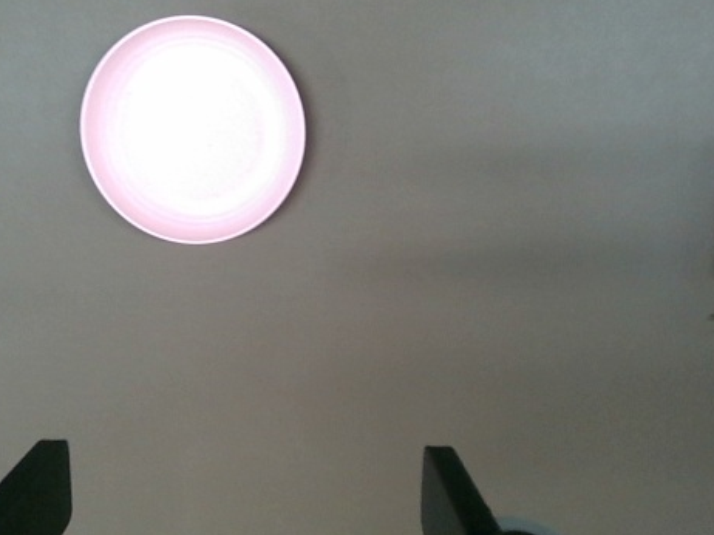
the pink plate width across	7.9 inches
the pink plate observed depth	21.5 inches
